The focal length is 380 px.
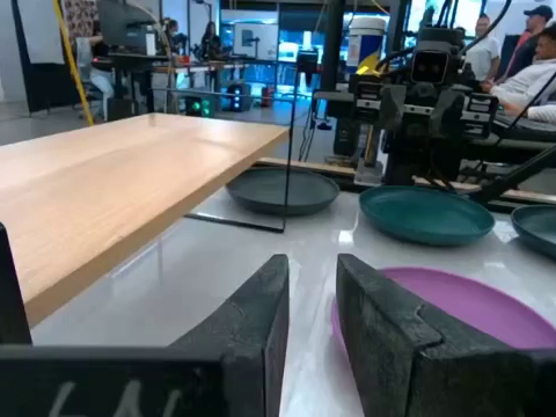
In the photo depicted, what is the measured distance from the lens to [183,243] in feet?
1.602

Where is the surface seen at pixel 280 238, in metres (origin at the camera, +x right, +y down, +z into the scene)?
(0.004, 0.041, 0.517)

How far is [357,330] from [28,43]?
20.596 feet

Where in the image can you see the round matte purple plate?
(448, 307)

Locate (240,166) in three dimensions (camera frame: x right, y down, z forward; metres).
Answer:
(-0.033, -0.037, 0.329)

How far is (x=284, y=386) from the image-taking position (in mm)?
285

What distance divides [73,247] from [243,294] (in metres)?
0.126

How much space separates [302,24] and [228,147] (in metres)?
5.268

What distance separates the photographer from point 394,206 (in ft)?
2.028

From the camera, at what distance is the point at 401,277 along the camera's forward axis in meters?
0.411

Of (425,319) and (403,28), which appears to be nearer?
(425,319)

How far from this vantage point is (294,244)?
50.1 centimetres

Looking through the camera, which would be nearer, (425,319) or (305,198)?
(425,319)

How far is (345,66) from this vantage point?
118.9 centimetres

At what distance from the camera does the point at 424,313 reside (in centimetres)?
6.9

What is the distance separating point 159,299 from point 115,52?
3831 millimetres

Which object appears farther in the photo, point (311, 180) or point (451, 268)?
point (311, 180)

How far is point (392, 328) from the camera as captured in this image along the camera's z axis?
2.52 inches
